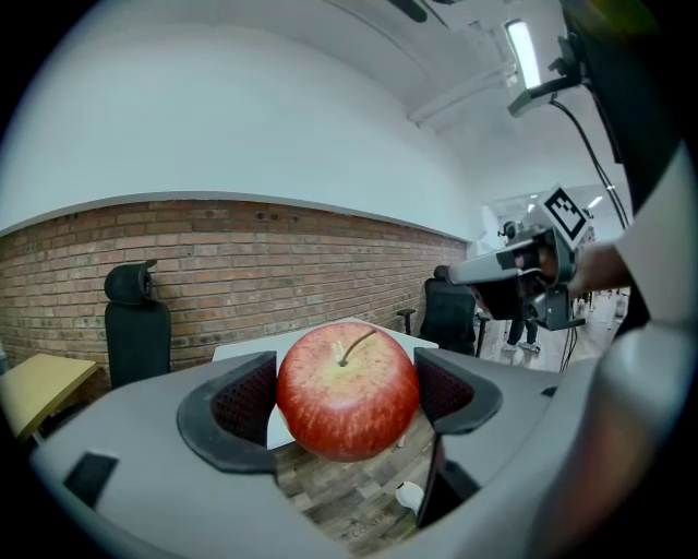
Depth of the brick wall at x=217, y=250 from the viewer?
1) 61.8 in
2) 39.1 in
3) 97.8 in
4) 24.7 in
4) 24.7 in
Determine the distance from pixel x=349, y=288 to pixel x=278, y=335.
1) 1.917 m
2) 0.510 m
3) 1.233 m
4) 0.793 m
2) 0.510 m
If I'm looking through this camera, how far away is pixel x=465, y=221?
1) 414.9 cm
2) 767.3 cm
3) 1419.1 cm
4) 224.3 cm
4) 224.3 cm
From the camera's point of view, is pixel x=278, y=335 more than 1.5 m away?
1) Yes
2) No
2) No
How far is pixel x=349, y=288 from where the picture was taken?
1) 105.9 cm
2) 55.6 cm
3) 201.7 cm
1) 105.9 cm
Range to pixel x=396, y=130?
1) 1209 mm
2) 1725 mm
1) 1209 mm
